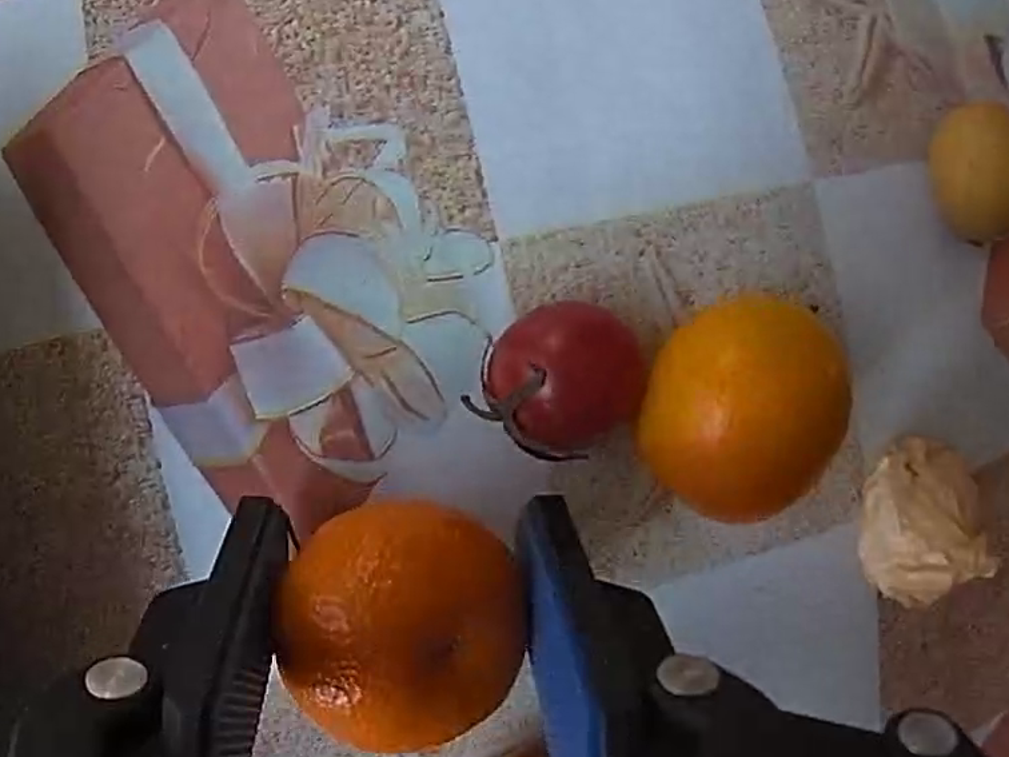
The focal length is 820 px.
Question: Suppose the image is rotated so its left edge becomes the top edge. Would the mandarin at (399, 621) be above or below the yellow lemon?
Answer: Above.

Question: If the image were flipped left-to-right, on which side of the red apple would the yellow lemon be, left or right?
Answer: Left.

Question: Mirror the photo across its vertical centre line. From the red apple, which way is the mandarin at (399, 621) now, right or left?
Answer: Right.

Question: If pixels are streamed from the bottom row upward, does the yellow lemon arrive before the mandarin at (399, 621)?
Answer: No.

